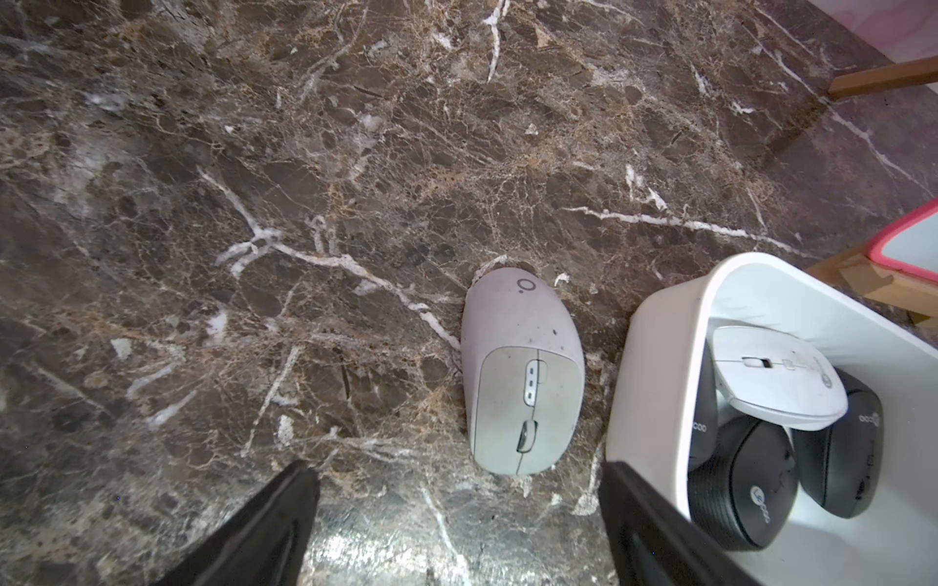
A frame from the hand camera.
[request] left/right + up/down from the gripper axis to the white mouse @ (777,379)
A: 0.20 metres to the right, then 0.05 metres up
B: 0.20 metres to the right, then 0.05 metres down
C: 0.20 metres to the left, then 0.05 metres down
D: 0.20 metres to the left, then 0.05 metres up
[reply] B
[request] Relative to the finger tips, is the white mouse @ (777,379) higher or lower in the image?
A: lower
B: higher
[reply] B
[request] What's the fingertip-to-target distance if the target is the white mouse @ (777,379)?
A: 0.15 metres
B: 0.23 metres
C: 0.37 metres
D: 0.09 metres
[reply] B
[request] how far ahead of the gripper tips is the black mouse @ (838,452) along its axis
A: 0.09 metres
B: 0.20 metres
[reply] A
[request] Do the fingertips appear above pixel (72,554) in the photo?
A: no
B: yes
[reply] B
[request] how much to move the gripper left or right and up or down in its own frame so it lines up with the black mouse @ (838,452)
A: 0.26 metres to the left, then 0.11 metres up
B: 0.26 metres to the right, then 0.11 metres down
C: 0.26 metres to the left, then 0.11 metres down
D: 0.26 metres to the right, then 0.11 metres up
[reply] B
